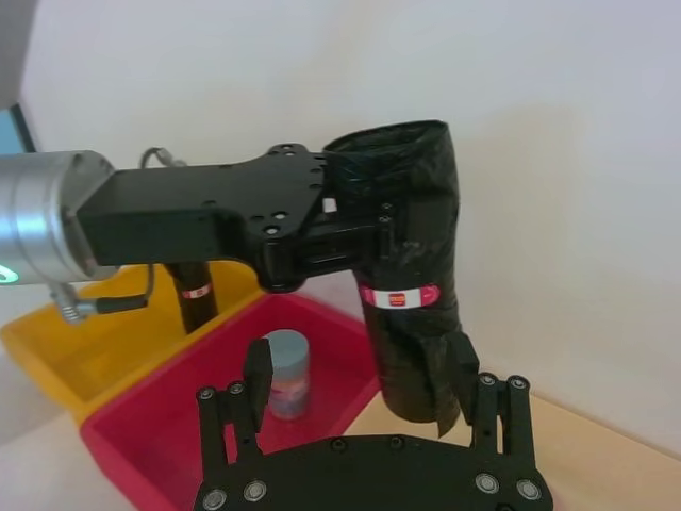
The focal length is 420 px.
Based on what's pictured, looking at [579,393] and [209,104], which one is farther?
[209,104]

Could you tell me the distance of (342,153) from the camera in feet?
0.52

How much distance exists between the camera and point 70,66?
1.960ft

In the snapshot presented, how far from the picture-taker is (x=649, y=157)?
23.8cm

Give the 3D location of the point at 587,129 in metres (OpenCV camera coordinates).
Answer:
(0.148, -0.076, 0.250)

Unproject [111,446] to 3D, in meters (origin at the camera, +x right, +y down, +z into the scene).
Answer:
(-0.179, 0.147, 0.320)

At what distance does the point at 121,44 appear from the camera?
0.50 meters

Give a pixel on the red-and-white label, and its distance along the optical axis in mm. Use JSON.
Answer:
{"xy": [399, 297], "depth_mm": 176}

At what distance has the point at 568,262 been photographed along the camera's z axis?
29.6 cm

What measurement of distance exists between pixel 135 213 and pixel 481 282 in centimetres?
27.5

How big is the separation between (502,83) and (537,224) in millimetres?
100

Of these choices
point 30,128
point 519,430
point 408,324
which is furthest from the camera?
point 30,128

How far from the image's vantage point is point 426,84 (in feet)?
0.99

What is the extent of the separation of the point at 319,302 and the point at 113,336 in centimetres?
26.2

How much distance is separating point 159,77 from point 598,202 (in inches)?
18.75

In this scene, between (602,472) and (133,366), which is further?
(133,366)

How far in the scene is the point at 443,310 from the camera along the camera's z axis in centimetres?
18.5

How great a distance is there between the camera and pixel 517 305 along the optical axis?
1.105ft
